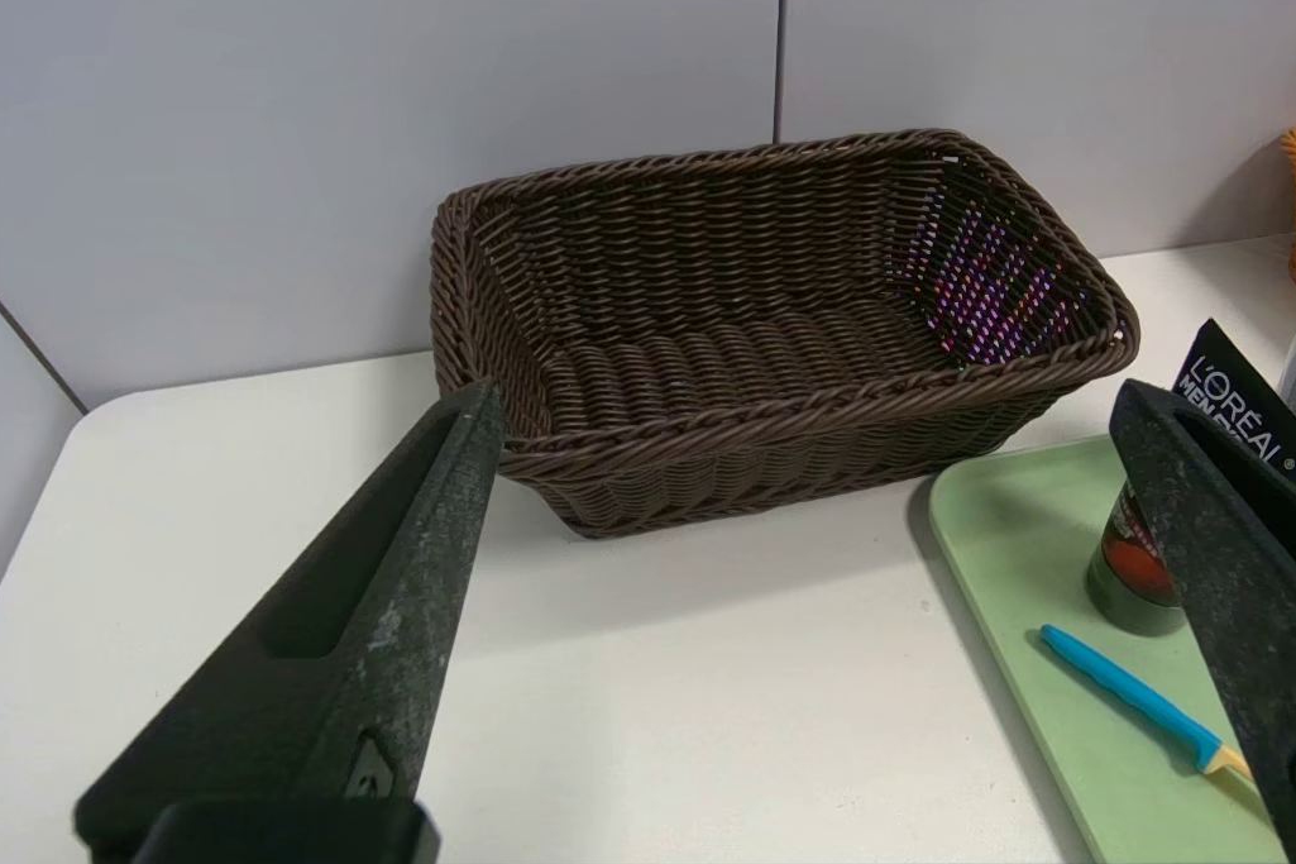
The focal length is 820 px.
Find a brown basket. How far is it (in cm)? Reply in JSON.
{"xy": [773, 324], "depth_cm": 48.6}
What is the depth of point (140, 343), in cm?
43.9
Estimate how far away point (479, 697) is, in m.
0.335
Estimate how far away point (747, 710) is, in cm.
33.2
